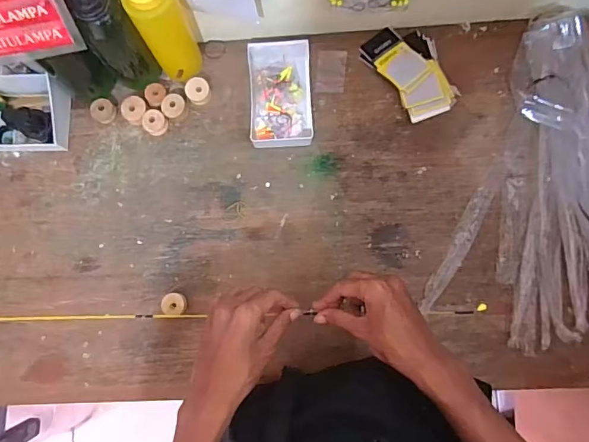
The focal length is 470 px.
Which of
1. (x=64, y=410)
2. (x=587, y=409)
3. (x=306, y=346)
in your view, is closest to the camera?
(x=306, y=346)

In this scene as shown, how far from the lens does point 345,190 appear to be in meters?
0.647

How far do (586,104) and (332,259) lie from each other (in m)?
0.365

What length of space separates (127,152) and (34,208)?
0.154 metres

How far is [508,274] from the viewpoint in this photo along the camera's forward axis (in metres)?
0.622

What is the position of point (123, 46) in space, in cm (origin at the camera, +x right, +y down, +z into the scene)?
(-22.0, -22.4, 58.9)

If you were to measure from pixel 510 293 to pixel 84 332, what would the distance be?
1.848 ft

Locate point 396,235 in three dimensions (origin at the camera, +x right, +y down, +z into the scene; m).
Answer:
(0.135, 0.019, 0.640)

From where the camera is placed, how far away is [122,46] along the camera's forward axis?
0.588 meters

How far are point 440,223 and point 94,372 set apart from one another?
1.654 feet

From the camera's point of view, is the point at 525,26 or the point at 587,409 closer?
the point at 525,26

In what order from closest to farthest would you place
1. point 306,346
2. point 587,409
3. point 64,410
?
1. point 306,346
2. point 587,409
3. point 64,410

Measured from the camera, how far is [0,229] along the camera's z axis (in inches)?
24.98

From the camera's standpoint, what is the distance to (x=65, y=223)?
0.642 metres

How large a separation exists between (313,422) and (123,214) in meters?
0.376

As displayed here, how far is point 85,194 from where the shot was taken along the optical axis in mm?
646

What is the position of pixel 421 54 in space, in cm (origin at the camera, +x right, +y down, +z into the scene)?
(16.9, -22.3, 64.1)

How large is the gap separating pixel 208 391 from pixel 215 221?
0.864 ft

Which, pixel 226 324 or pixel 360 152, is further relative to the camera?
pixel 360 152

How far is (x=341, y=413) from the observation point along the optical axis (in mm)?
462

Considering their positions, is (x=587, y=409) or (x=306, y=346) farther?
(x=587, y=409)

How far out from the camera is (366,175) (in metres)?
0.648

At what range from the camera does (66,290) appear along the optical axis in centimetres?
62.7
